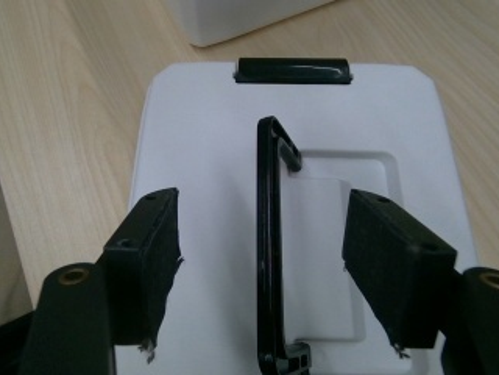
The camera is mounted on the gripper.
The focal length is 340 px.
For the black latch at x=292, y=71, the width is 0.7 inches.
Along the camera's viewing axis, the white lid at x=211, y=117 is 8.1 inches out.
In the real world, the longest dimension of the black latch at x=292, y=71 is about 2.8 inches.
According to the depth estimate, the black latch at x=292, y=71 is 8.4 inches from the camera.
